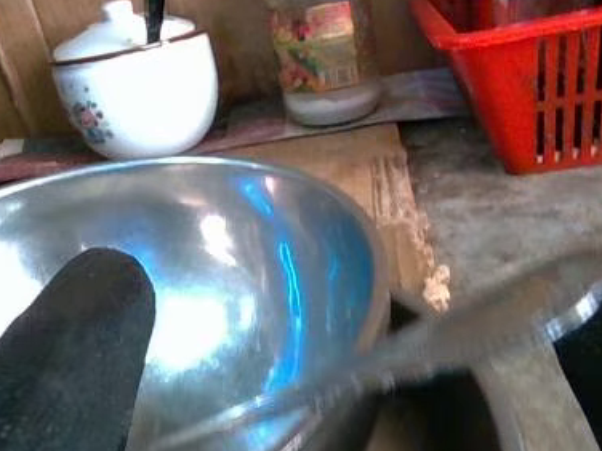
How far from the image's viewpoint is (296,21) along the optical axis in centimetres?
43.5

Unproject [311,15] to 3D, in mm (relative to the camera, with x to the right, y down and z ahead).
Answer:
(6, -140, 431)

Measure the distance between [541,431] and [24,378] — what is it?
15.2cm

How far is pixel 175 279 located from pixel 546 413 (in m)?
0.113

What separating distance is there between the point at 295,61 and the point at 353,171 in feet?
0.369

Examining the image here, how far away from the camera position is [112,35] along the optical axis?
0.447 meters

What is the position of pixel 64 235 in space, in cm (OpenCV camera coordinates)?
(-6.9, 0.3, 18.8)

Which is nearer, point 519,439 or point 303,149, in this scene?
point 519,439

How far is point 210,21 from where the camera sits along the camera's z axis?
0.525m

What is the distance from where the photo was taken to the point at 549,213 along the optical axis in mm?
296

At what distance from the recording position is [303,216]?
174 millimetres

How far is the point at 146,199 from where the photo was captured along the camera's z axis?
0.193m

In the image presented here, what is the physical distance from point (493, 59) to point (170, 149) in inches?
9.87

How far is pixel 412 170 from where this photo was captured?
1.229 ft

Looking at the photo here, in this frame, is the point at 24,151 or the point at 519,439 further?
the point at 24,151

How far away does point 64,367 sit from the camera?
0.070 m

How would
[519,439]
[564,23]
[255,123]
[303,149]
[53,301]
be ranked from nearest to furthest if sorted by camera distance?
[53,301], [519,439], [564,23], [303,149], [255,123]
